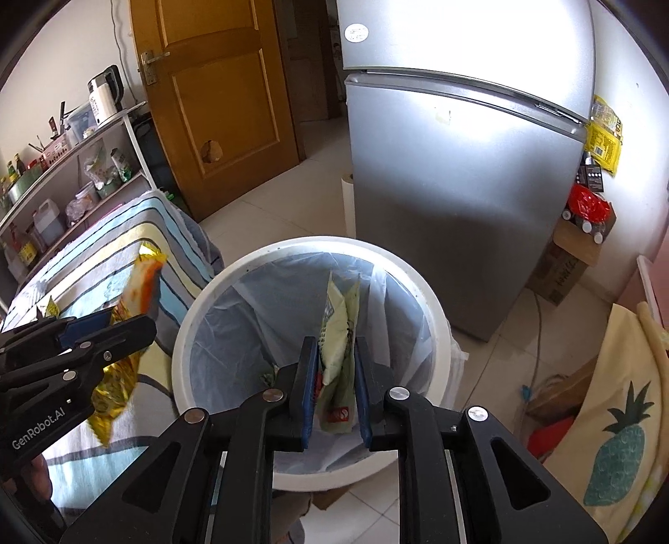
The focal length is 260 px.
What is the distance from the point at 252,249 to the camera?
3.367 ft

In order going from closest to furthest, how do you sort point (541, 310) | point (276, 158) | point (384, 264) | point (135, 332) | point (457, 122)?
point (135, 332) < point (384, 264) < point (457, 122) < point (541, 310) < point (276, 158)

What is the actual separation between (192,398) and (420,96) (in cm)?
52.4

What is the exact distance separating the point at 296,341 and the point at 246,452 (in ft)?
0.95

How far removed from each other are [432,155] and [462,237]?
0.17m

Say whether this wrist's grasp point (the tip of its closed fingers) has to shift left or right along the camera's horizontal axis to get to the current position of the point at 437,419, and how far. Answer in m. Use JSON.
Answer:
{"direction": "right", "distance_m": 0.032}

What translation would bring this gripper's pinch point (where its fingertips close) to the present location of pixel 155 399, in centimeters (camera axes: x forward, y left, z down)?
(1.5, 13.4, 5.2)

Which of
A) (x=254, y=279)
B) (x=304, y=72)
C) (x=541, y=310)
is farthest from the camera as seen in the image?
(x=304, y=72)

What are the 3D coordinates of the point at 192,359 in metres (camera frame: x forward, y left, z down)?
(0.208, 0.132, 0.073)

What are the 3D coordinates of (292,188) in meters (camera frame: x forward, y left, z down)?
(1.345, 0.221, -0.510)

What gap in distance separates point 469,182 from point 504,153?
0.09m

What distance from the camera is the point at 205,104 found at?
0.92 meters

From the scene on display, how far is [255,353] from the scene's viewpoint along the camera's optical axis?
1.051 feet

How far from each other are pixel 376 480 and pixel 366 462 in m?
0.47

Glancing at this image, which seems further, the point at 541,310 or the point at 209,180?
the point at 209,180

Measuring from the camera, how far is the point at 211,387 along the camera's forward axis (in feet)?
0.72

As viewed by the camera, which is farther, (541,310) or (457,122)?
(541,310)

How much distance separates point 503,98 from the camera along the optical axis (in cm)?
25.0

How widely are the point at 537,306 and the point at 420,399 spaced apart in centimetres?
91.3

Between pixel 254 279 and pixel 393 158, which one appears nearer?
pixel 254 279

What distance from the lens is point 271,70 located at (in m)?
1.04

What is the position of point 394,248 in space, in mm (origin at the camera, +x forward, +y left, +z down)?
(656, -160, -85)

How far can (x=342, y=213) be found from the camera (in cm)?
113.1

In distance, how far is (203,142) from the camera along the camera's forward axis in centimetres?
102.9

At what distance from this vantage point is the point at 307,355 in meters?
0.10

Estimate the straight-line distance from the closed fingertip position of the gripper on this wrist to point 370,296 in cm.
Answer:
16.3

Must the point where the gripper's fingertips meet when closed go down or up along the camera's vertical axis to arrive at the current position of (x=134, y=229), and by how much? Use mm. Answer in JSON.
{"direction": "up", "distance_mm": 110}
